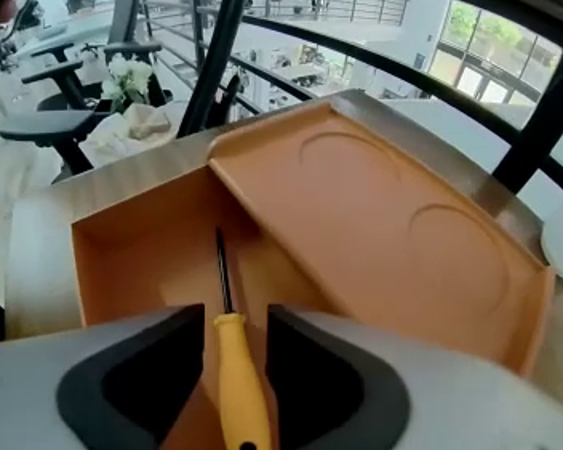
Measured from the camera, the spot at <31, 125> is 30.5 cm away.
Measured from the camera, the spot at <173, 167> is 26.1 cm away.
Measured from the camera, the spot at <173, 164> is 26.5 cm away.
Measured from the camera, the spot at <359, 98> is 43.2 cm away.
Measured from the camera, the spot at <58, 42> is 74.1 cm away.
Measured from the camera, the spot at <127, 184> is 24.0 cm away.
